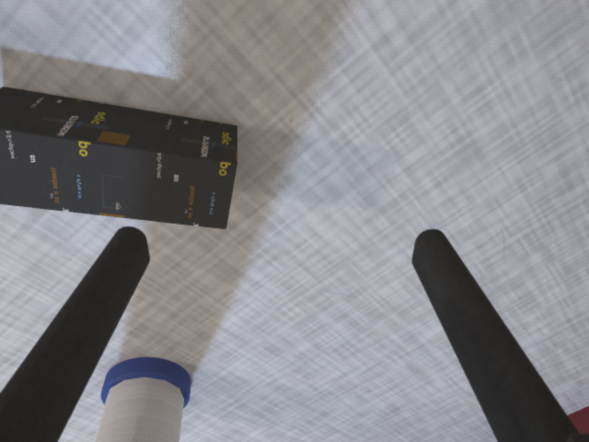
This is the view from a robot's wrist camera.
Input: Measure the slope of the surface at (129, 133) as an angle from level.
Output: Approximately 90°.
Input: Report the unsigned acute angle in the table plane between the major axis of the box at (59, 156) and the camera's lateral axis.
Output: Approximately 13°.
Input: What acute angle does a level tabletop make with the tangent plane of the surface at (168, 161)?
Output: Approximately 0°.
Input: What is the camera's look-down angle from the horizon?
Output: Approximately 53°.
